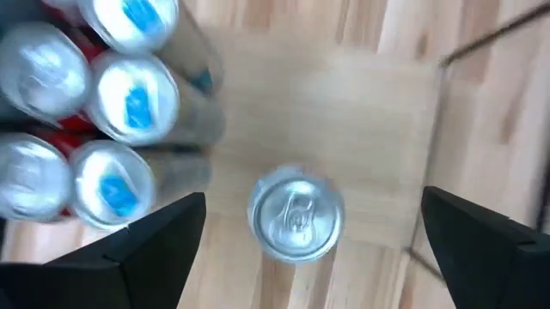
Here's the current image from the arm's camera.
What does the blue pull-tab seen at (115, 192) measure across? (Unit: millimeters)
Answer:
~15 mm
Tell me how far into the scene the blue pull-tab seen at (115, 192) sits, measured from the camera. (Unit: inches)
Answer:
~6.2 in
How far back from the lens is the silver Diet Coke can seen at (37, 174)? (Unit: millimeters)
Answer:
~169 mm
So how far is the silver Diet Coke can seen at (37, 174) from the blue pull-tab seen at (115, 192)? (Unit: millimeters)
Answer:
~57 mm
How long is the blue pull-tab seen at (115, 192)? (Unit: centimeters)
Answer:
~2.7 cm
